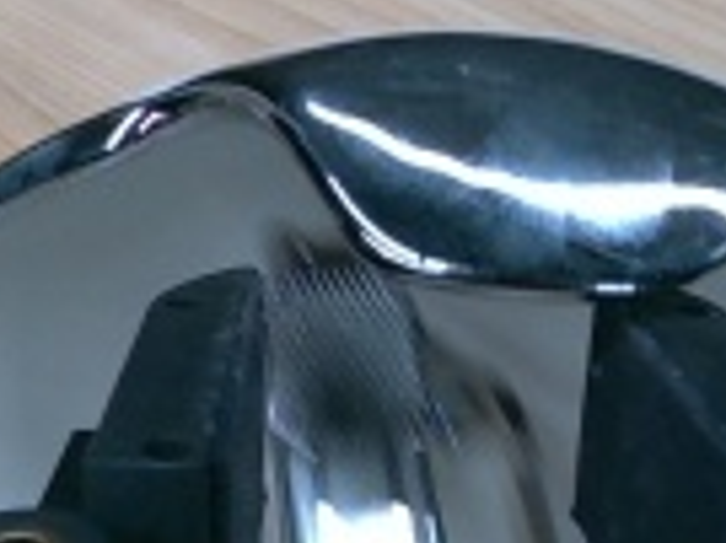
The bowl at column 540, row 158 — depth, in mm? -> 97mm
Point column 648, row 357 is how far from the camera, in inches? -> 3.4in
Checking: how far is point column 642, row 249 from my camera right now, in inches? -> 3.6in
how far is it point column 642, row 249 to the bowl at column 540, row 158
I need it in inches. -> 0.5in
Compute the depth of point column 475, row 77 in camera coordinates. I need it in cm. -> 10.1cm
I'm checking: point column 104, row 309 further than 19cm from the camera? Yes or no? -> no
